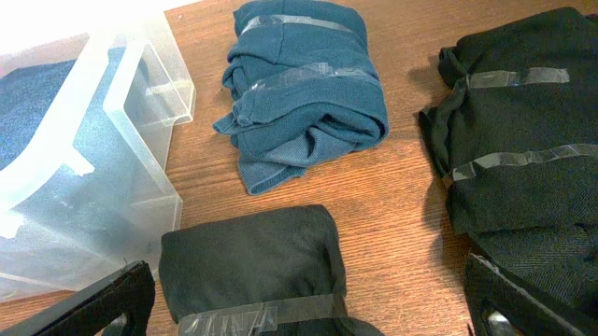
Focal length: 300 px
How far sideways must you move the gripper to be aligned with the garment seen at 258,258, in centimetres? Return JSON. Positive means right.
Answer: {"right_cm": -2.3}
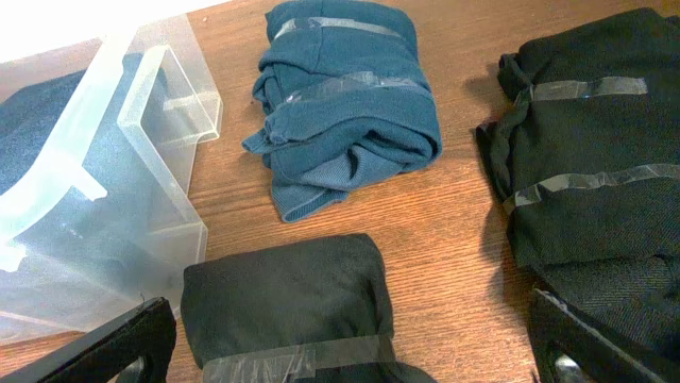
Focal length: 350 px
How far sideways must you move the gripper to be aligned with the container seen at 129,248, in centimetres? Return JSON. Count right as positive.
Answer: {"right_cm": -11.1}
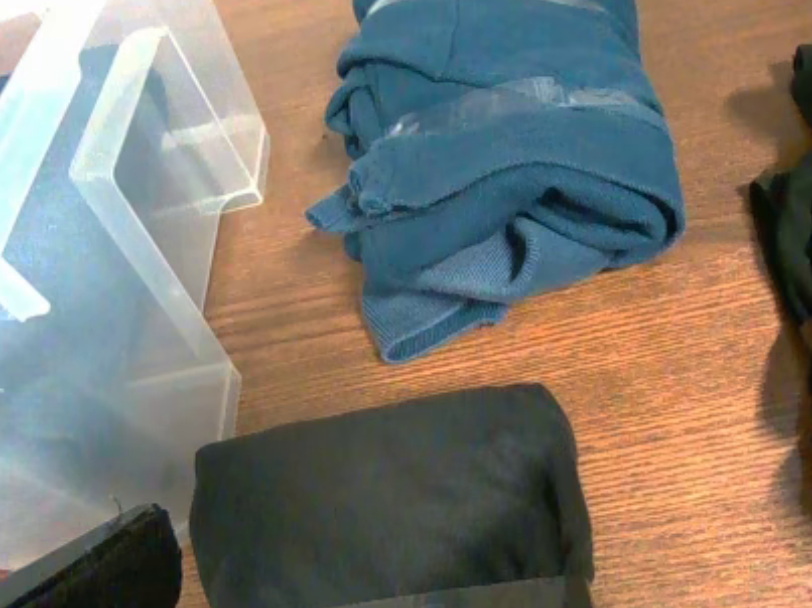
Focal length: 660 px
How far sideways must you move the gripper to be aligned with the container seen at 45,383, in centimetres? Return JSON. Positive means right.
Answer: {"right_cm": -11.2}
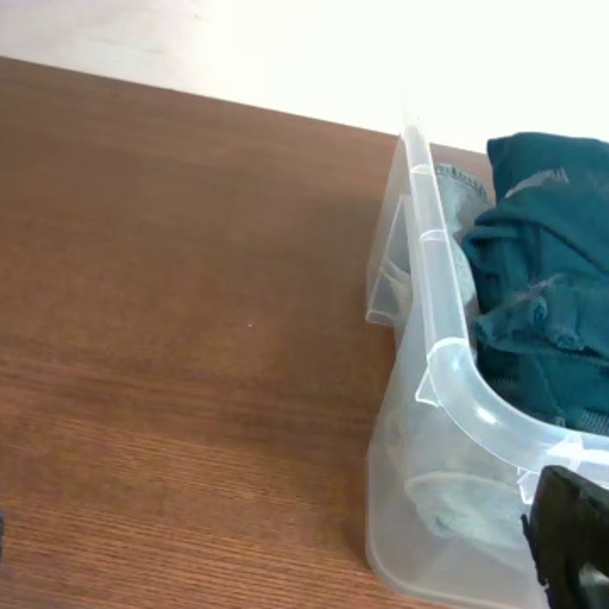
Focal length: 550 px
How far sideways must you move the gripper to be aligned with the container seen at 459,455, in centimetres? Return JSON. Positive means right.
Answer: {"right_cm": 5.3}
